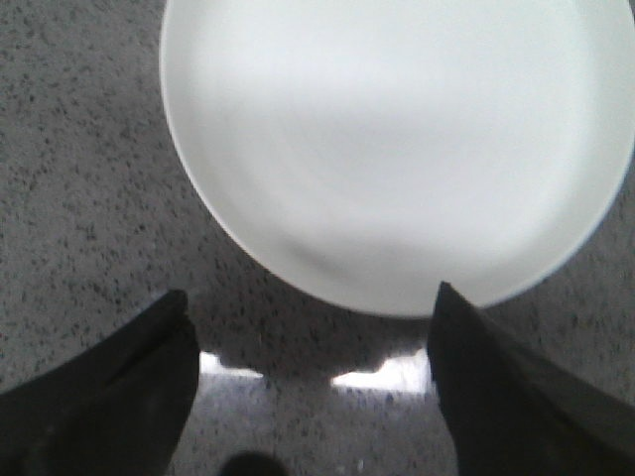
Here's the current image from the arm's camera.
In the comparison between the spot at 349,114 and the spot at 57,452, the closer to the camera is the spot at 57,452.
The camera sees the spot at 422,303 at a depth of 184mm.
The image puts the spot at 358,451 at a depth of 193mm.
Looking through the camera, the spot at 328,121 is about 207mm away.
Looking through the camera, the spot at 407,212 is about 201mm away.
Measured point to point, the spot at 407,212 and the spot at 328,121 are 51mm apart.
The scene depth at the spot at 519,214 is 200mm.
